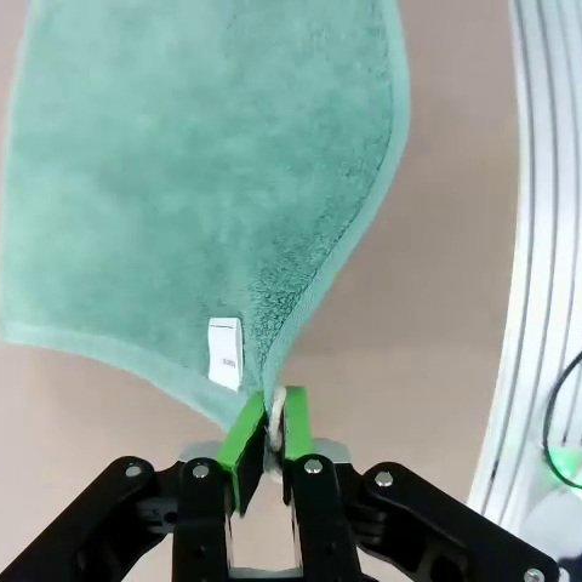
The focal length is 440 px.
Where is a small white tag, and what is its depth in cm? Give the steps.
Pixel: (224, 334)
Endpoints: (224, 317), (226, 385)
Size in the image = √((226 - 224)² + (385 - 317)²) = 68 px
Physical size ≈ 4.9 cm
Distance = focal length · physical size / size in the image = 440 · 4.9 / 68 = 31.7 cm
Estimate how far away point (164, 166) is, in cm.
28.5
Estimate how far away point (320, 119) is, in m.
0.267
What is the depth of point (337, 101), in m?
0.264
